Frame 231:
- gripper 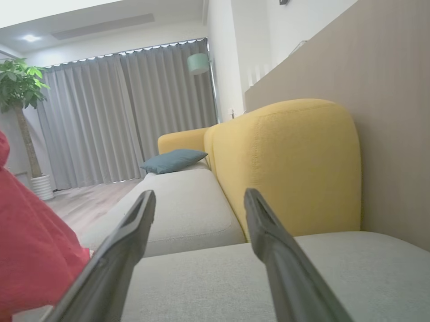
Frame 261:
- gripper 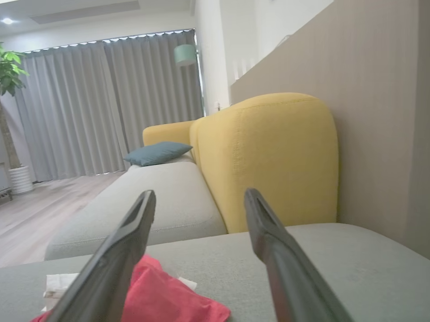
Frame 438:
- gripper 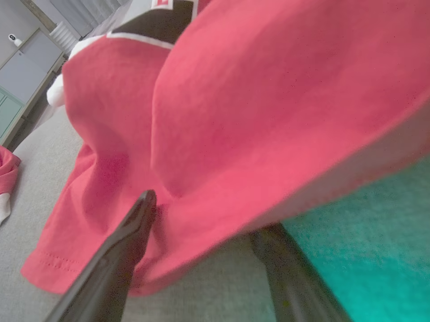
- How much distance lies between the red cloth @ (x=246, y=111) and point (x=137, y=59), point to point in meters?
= 0.06
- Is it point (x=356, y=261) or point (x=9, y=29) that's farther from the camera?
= point (x=9, y=29)
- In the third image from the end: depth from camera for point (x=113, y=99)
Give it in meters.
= 3.62
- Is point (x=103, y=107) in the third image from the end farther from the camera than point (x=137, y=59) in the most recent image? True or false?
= True
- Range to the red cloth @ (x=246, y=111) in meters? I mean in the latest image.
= 0.08
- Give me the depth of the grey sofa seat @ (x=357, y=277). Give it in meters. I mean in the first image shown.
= 0.34
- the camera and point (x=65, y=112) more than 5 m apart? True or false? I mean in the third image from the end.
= False
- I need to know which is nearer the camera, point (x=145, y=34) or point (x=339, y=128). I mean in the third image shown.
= point (x=339, y=128)
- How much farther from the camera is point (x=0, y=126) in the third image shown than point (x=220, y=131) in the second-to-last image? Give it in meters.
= 1.04
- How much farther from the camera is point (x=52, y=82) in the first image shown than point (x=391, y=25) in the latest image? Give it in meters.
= 3.44
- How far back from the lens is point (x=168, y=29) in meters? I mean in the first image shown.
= 3.56
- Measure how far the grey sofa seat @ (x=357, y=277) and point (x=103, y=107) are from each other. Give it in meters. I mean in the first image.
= 4.03
